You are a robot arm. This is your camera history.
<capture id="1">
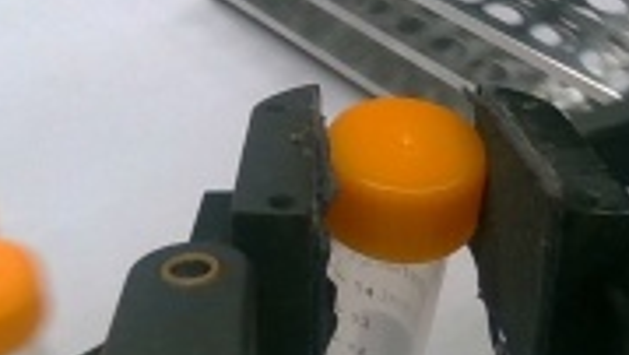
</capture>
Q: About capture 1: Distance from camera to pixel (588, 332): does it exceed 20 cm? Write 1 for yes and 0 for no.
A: 0
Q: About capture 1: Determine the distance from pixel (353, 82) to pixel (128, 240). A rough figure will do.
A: 15 cm
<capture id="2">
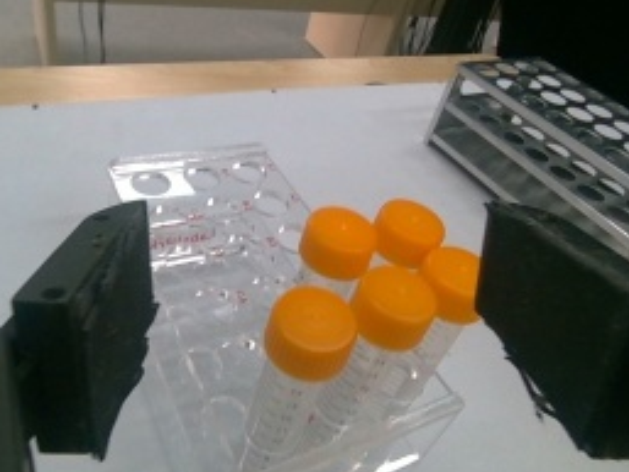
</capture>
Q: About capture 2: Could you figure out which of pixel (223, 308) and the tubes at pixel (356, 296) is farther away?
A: Pixel (223, 308)
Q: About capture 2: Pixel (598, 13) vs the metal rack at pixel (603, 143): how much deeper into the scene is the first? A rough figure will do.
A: 88 cm
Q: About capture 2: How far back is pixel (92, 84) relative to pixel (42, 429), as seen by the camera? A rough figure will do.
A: 37 cm
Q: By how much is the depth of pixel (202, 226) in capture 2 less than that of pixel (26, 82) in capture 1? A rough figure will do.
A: 15 cm
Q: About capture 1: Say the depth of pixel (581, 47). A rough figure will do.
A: 31 cm
